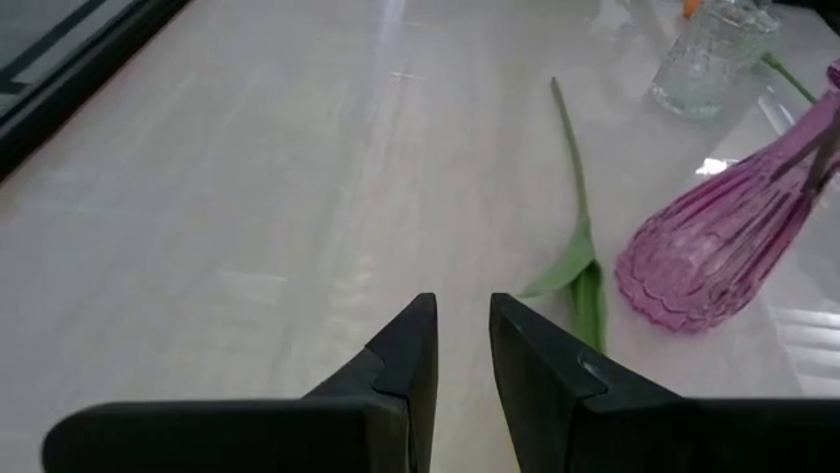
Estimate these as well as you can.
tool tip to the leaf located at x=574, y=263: 151 millimetres
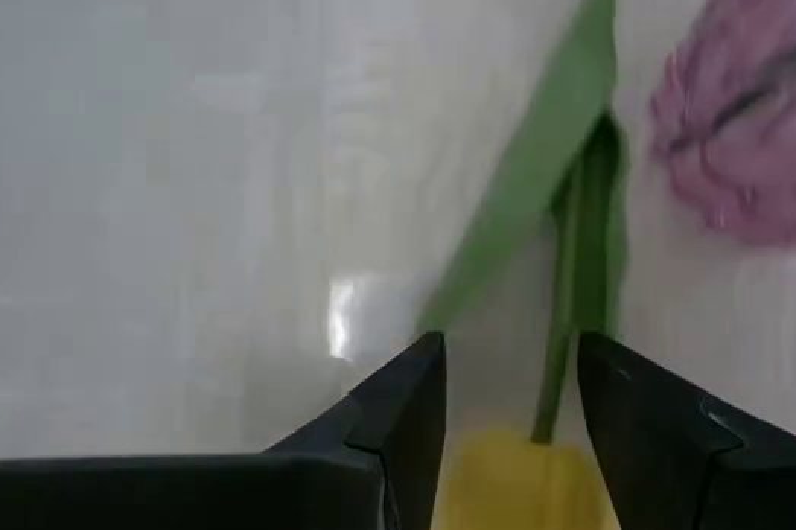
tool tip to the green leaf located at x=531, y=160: 52 millimetres
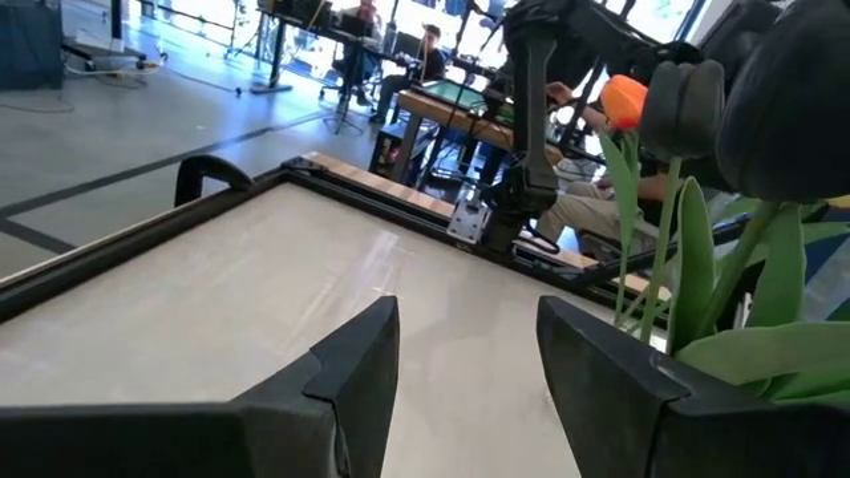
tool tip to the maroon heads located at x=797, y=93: 88 millimetres
